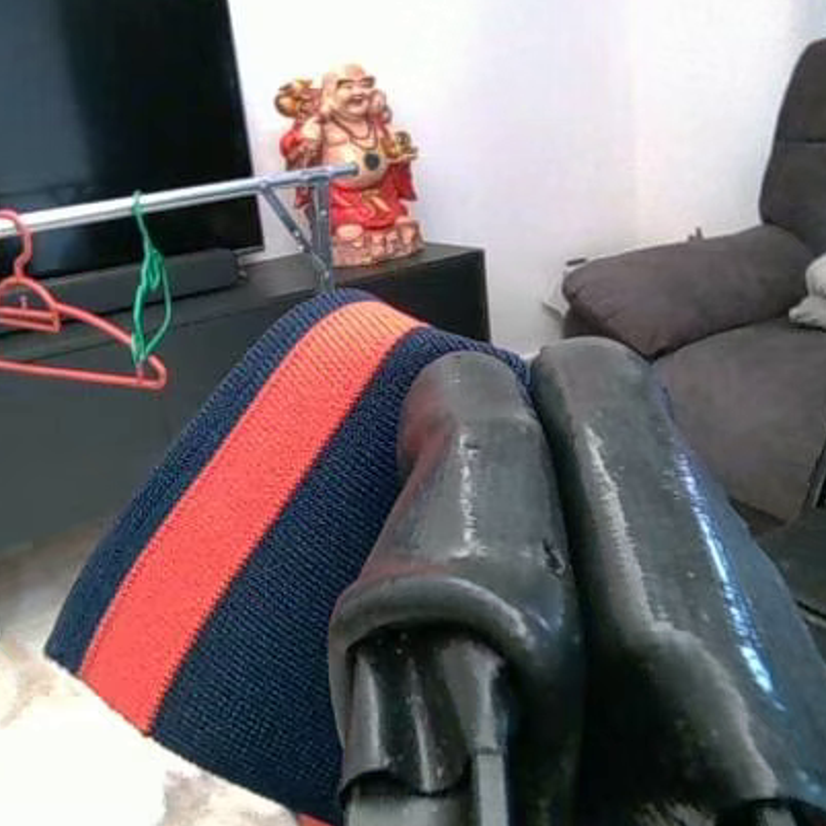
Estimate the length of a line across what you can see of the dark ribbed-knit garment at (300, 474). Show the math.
True size ≈ 5.9 cm
Edge pixels: (183, 754), (374, 300)
Size in the image = sqrt((374 - 183)^2 + (754 - 300)^2) = 493 px
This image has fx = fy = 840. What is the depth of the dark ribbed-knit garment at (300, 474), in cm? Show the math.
Distance = focal length * true size / size in the image = 840 * 5.9 / 493 = 10.1 cm
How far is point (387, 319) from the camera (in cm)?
11.0
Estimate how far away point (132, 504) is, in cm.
10.9
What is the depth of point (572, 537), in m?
0.065
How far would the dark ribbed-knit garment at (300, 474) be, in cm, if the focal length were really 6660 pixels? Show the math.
Distance = focal length * true size / size in the image = 6660 * 5.9 / 493 = 79.7 cm
